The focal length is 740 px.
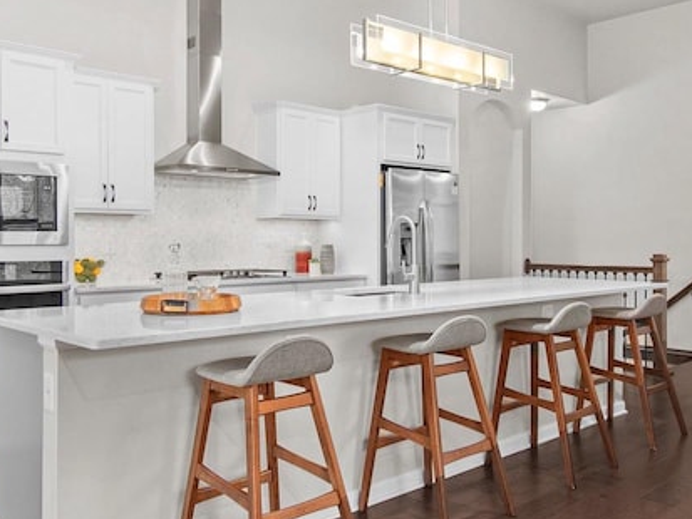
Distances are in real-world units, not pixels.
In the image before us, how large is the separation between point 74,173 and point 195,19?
5.09ft

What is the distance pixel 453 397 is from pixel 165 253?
8.22 ft

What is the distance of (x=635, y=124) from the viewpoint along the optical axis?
7.74 m

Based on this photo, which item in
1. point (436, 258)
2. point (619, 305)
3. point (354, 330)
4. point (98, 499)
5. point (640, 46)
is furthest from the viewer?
point (640, 46)

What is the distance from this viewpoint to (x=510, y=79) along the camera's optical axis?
4.22 m

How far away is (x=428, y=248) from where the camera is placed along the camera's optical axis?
19.3ft

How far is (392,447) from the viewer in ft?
11.3

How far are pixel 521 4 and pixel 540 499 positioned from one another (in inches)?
205

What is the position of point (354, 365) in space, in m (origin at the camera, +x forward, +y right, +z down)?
(3.27, 0.04, 0.47)

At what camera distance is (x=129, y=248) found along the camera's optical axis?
16.8 ft

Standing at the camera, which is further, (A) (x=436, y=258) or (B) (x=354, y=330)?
(A) (x=436, y=258)

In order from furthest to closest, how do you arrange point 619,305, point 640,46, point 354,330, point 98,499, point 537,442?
1. point 640,46
2. point 619,305
3. point 537,442
4. point 354,330
5. point 98,499

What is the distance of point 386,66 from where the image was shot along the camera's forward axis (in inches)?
143

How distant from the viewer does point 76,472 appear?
2447 mm

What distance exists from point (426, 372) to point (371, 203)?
9.85 feet

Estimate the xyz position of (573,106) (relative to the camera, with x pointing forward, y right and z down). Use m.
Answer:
(8.17, 2.54, -1.71)

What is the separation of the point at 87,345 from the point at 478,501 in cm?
196

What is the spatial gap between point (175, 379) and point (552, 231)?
21.9ft

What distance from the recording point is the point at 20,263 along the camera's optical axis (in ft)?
13.6

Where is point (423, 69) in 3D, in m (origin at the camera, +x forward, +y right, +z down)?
(3.76, 0.39, -0.97)

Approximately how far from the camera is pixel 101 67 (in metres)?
4.98

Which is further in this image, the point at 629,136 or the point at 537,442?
the point at 629,136

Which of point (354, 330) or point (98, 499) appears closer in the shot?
point (98, 499)
